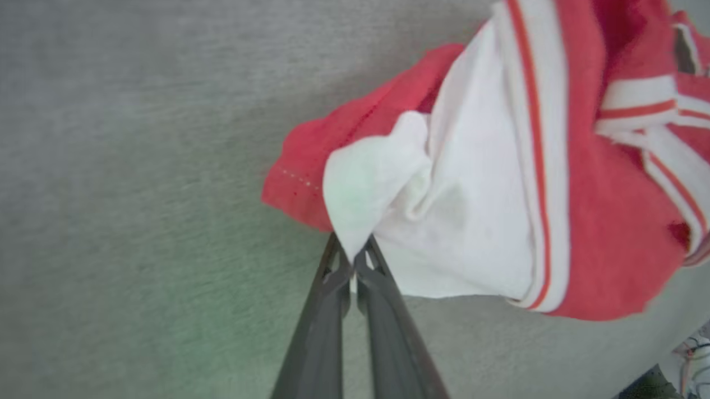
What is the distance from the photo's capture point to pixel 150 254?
11.6 centimetres

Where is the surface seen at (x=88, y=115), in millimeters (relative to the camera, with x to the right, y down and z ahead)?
(-108, -34, 106)

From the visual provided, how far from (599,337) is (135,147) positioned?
0.34 m

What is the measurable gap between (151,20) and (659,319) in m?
0.45

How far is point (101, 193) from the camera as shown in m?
0.11

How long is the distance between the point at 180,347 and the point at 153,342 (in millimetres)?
11

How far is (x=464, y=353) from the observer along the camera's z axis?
0.572 ft

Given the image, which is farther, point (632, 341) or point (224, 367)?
point (632, 341)

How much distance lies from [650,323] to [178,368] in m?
0.38

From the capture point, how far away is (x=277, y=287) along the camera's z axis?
0.13m

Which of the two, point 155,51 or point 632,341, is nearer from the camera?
point 155,51

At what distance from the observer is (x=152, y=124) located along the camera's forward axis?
0.369 feet

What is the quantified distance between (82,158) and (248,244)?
0.07 meters

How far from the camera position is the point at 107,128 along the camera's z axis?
0.355 ft

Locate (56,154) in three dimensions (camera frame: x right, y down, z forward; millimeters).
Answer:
(-119, -18, 104)

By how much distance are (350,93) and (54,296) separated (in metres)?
0.15

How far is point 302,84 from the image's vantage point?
0.415 ft

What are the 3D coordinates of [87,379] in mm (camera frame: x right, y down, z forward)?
(-116, 78, 114)

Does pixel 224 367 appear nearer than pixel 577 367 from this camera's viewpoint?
Yes

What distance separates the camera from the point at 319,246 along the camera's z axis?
13.7cm

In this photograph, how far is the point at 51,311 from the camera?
108mm
